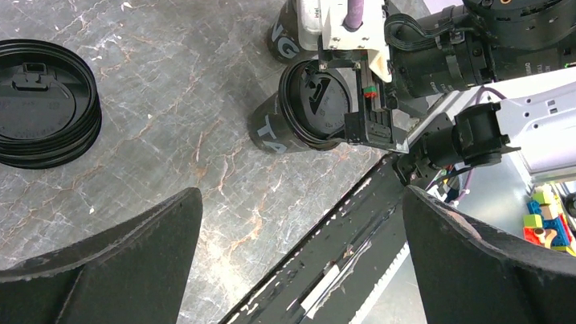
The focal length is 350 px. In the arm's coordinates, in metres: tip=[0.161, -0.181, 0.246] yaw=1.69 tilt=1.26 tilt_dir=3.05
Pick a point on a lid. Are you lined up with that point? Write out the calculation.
Lid: pixel (28, 96)
Spot straight below the gripper: (169, 234)
Error right in the image ≈ -0.128 m
Error up in the image ≈ 0.096 m
Image right, in the arm's axes = (cos(yaw), sin(yaw)) = (cos(1.69), sin(1.69)) = (-0.119, 0.993)
Image up, in the arm's axes = (-sin(yaw), cos(yaw)) = (-0.993, -0.119)
Move = error right × image right + error up × image up = -0.128 × (-0.119, 0.993) + 0.096 × (-0.993, -0.119) = (-0.080, -0.139) m
Target = tip + move = (0.161, -0.181) + (-0.080, -0.139) = (0.081, -0.320) m
Distance to move = √((-0.080)² + (-0.139)²) = 0.160 m
Lined up (within 0.02 m)? 0.160 ≥ 0.02, so no
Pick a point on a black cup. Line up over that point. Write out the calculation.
Black cup: pixel (296, 122)
Spot straight below the gripper: (169, 234)
Error right in the image ≈ 0.083 m
Error up in the image ≈ 0.101 m
Image right, in the arm's axes = (cos(yaw), sin(yaw)) = (cos(1.69), sin(1.69)) = (-0.119, 0.993)
Image up, in the arm's axes = (-sin(yaw), cos(yaw)) = (-0.993, -0.119)
Move = error right × image right + error up × image up = 0.083 × (-0.119, 0.993) + 0.101 × (-0.993, -0.119) = (-0.110, 0.070) m
Target = tip + move = (0.161, -0.181) + (-0.110, 0.070) = (0.051, -0.111) m
Distance to move = √((-0.110)² + 0.070²) = 0.130 m
Already lined up (within 0.02 m)? 0.130 ≥ 0.02, so no
